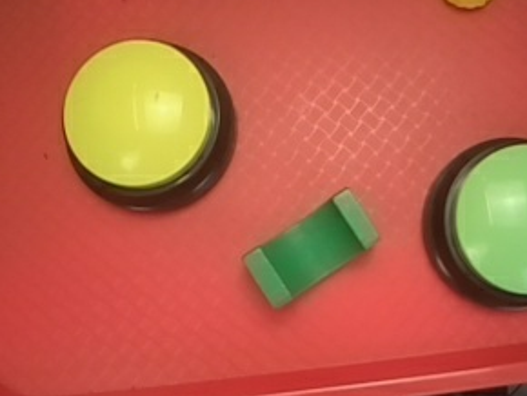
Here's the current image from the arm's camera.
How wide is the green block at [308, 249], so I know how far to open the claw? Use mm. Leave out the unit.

30

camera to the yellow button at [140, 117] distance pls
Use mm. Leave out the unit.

279

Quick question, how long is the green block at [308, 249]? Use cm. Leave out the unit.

6.1

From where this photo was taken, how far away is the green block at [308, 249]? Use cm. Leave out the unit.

29.5

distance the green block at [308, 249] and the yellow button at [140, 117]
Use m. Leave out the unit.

0.101

